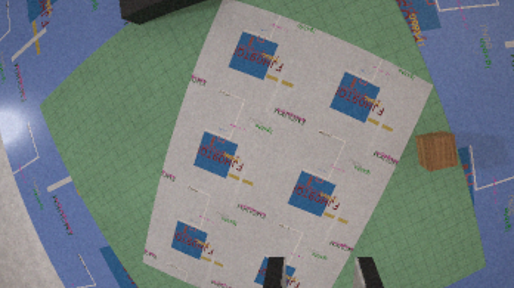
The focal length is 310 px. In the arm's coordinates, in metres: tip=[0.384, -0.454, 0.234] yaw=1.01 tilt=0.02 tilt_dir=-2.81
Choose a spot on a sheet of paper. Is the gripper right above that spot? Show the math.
Sheet of paper: pixel (278, 158)
Where the gripper would land: (315, 196)
Gap right in the image ≈ -0.035 m
Gap up in the image ≈ 0.036 m
Image right, in the arm's axes = (cos(yaw), sin(yaw)) = (cos(1.01), sin(1.01)) = (0.532, 0.847)
Image up, in the arm's axes = (-sin(yaw), cos(yaw)) = (-0.847, 0.532)
Move = gap right · image right + gap up · image up = -0.035 · (0.532, 0.847) + 0.036 · (-0.847, 0.532) = (-0.049, -0.010) m
Target = tip + move = (0.384, -0.454) + (-0.049, -0.010) = (0.335, -0.464) m
Length of the move = √((-0.049)² + (-0.010)²) = 0.050 m
Lined up (within 0.02 m)? 0.050 ≥ 0.02, so no
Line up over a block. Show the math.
Block: pixel (436, 151)
Where the gripper would land: (315, 196)
Gap right in the image ≈ 0.105 m
Gap up in the image ≈ 0.052 m
Image right, in the arm's axes = (cos(yaw), sin(yaw)) = (cos(1.01), sin(1.01)) = (0.532, 0.847)
Image up, in the arm's axes = (-sin(yaw), cos(yaw)) = (-0.847, 0.532)
Move = gap right · image right + gap up · image up = 0.105 · (0.532, 0.847) + 0.052 · (-0.847, 0.532) = (0.012, 0.117) m
Target = tip + move = (0.384, -0.454) + (0.012, 0.117) = (0.396, -0.337) m
Length of the move = √(0.012² + 0.117²) = 0.118 m
Lined up already (within 0.02 m)? 0.118 ≥ 0.02, so no
